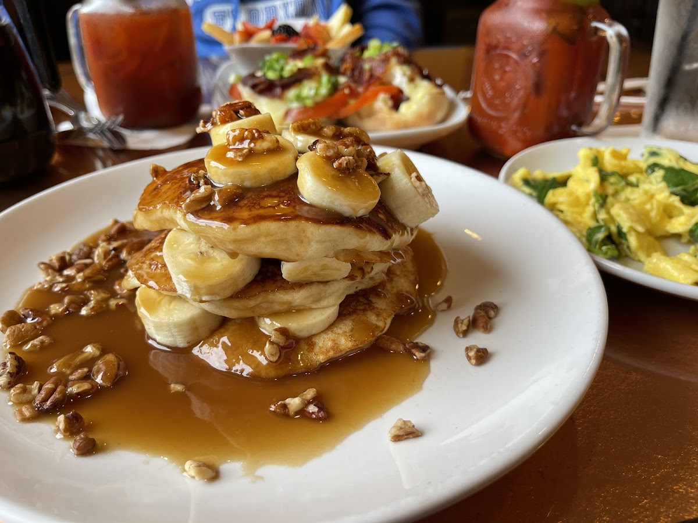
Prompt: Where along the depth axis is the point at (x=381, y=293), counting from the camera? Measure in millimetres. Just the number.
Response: 294

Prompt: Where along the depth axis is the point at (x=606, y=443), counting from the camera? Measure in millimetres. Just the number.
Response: 246

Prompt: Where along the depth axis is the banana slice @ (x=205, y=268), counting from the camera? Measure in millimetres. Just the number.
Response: 263

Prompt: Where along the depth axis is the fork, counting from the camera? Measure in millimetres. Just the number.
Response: 501

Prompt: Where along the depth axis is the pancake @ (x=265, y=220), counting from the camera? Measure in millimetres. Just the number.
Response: 251

